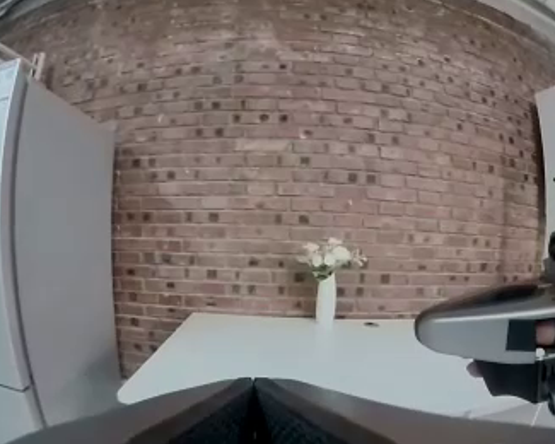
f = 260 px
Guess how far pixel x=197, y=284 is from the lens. about 102.7 cm
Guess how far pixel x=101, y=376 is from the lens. about 78.3 cm
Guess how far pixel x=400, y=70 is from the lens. about 110.1 cm
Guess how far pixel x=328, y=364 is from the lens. about 65.5 cm
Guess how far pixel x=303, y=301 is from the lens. about 104.5 cm
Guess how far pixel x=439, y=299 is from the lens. about 107.4 cm
